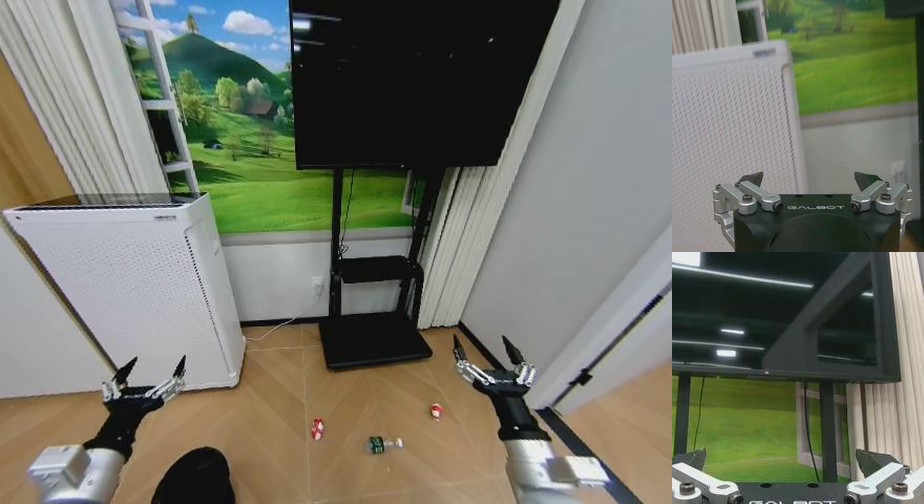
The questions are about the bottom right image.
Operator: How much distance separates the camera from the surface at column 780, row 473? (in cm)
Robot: 117 centimetres
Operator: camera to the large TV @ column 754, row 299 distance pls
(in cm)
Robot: 105 centimetres
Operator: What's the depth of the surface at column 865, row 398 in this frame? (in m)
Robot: 1.20 metres
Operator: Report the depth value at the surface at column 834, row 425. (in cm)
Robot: 115 centimetres
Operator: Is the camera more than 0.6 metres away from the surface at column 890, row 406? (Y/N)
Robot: Y
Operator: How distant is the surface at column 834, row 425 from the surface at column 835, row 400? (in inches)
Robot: 7 inches
